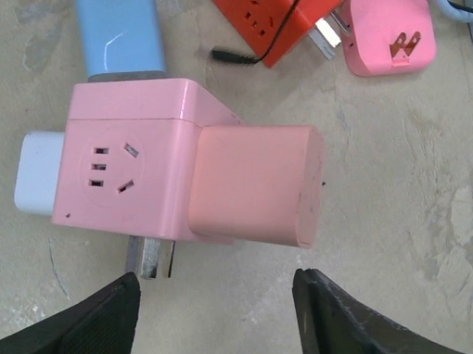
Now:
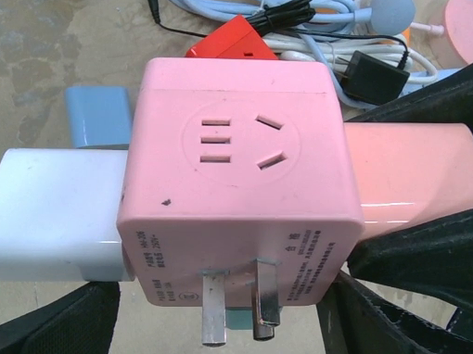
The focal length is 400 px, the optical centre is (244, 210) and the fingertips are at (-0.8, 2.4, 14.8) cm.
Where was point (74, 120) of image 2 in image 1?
[87, 41]
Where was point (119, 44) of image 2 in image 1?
out of view
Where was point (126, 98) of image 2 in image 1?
[153, 11]
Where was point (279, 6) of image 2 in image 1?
out of view
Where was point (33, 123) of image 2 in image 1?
[42, 45]
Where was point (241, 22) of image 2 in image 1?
out of view
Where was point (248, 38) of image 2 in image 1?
out of view
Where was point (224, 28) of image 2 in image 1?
out of view
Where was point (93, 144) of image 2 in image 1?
[112, 71]
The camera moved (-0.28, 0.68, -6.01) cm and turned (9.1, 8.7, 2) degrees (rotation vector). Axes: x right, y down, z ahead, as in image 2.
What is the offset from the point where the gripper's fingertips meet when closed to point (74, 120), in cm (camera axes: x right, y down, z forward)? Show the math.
Same point in image 1: (87, 41)
Lens distortion: small
Without the rotation = (87, 41) rotated by (-9.1, -8.7, -2) degrees = (18, 109)
Shift in x = 18 - 74 = -56 px
Pixels from centre = 18 - 244 = -226 px
Depth = (focal length × move right - pixels from centre × move ahead) / shift = (400 × (-0.28) - (-226) × (-6.01)) / (-56) = (-112 - 1358.26) / (-56) = -1470.26 / (-56) = 26.3 cm
Right of the camera = (x - centre x) × depth / focal length = (74 - 244) × 26.3 / 400 = -11.2 cm
Down from the camera = (y - centre y) × depth / focal length = (120 - 210) × 26.3 / 400 = -5.9 cm
Offset = (right, down, depth) - fingertips = (-11.2, -5.9, 26.3) - (-0.8, 2.4, 14.8) = (-10.4, -8.3, 11.5) cm
Between the fingers? no
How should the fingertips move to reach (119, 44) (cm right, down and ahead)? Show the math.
Same point in image 1: out of view, so can't triangulate
Depth by eye ≈ 30.7 cm
Right of the camera ≈ -9.7 cm
Down from the camera ≈ -12.9 cm
Offset = (right, down, depth) - fingertips = (-9.7, -12.9, 30.7) - (-0.8, 2.4, 14.8) = (-8.9, -15.3, 15.9) cm
Between the fingers? no
